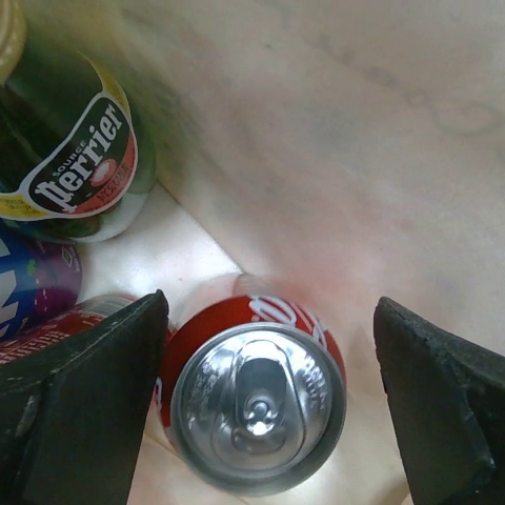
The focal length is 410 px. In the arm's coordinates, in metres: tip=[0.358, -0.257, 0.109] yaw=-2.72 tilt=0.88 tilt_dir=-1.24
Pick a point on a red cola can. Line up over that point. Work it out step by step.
Red cola can: pixel (251, 386)
Spot straight below the gripper: (268, 307)
Gap right in the image ≈ -0.008 m
Gap up in the image ≈ -0.020 m
Image right, in the arm's axes = (cos(yaw), sin(yaw)) = (cos(-2.72), sin(-2.72)) = (-0.912, -0.409)
Image up, in the arm's axes = (-sin(yaw), cos(yaw)) = (0.409, -0.912)
Move = gap right × image right + gap up × image up = -0.008 × (-0.912, -0.409) + (-0.020) × (0.409, -0.912) = (-0.001, 0.022) m
New position = tip + move = (0.358, -0.257) + (-0.001, 0.022) = (0.357, -0.235) m
Length of the move = √((-0.001)² + 0.022²) = 0.022 m
Lined up to begin with (within 0.02 m)? 0.022 ≥ 0.02, so no
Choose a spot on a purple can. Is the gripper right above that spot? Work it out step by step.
Purple can: pixel (8, 281)
Spot straight below the gripper: (268, 307)
Gap right in the image ≈ -0.093 m
Gap up in the image ≈ 0.009 m
Image right, in the arm's axes = (cos(yaw), sin(yaw)) = (cos(-2.72), sin(-2.72)) = (-0.912, -0.409)
Image up, in the arm's axes = (-sin(yaw), cos(yaw)) = (0.409, -0.912)
Move = gap right × image right + gap up × image up = -0.093 × (-0.912, -0.409) + 0.009 × (0.409, -0.912) = (0.088, 0.030) m
New position = tip + move = (0.358, -0.257) + (0.088, 0.030) = (0.446, -0.227) m
Length of the move = √(0.088² + 0.030²) = 0.093 m
Lined up (within 0.02 m)? 0.093 ≥ 0.02, so no
